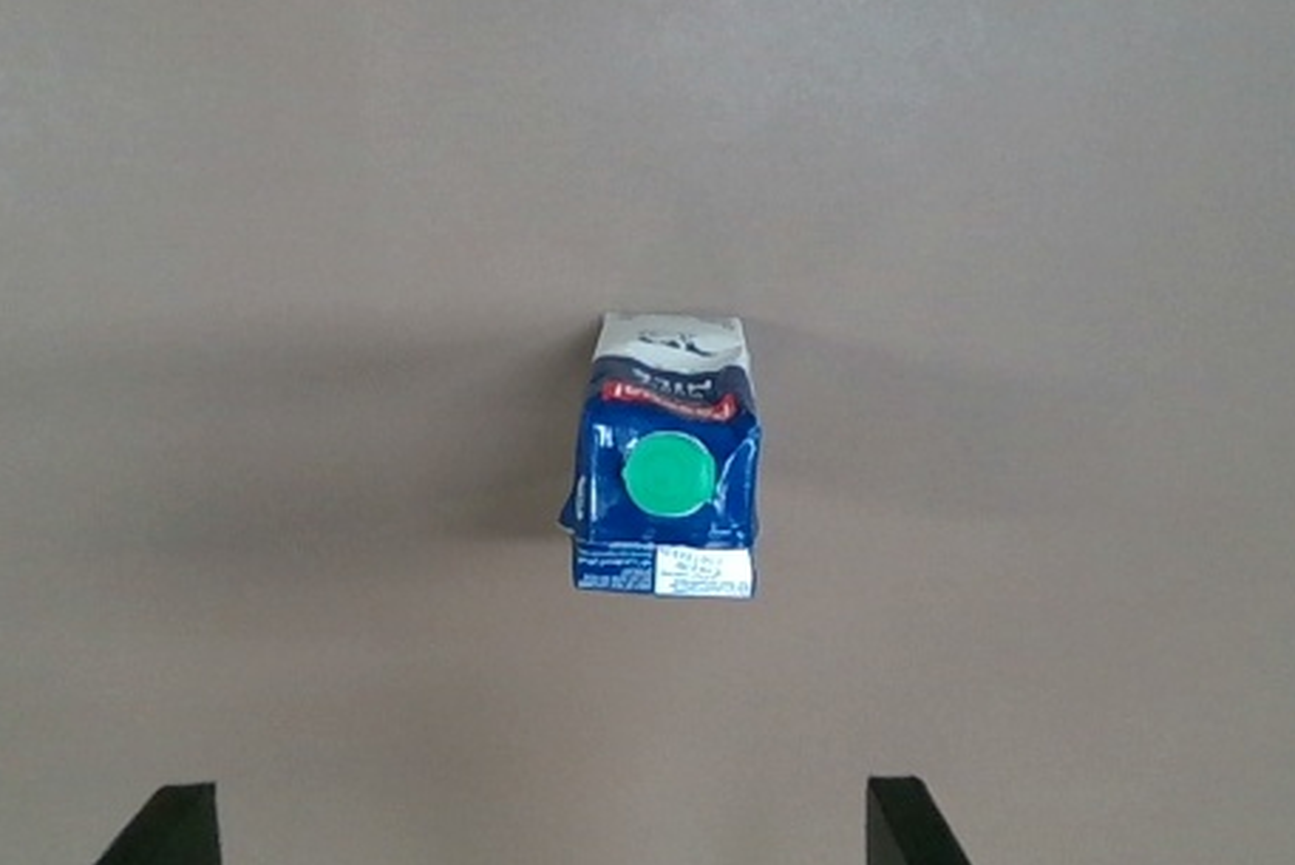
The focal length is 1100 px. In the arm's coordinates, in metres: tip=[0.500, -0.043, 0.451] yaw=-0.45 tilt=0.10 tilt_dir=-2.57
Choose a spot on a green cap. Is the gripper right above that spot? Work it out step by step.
Green cap: pixel (670, 472)
Spot straight below the gripper: (617, 413)
Gap right in the picture ≈ 0.021 m
Gap up in the picture ≈ -0.019 m
Picture right, in the arm's axes = (cos(yaw), sin(yaw)) = (cos(-0.45), sin(-0.45)) = (0.900, -0.435)
Picture up, in the arm's axes = (-sin(yaw), cos(yaw)) = (0.435, 0.900)
Move = gap right * picture right + gap up * picture up = 0.021 * (0.900, -0.435) + (-0.019) * (0.435, 0.900) = (0.011, -0.026) m
Goal = tip + move = (0.500, -0.043) + (0.011, -0.026) = (0.511, -0.069) m
Length of the move = sqrt(0.011^2 + (-0.026)^2) = 0.028 m
Lined up (within 0.02 m)? 0.028 >= 0.02, so no
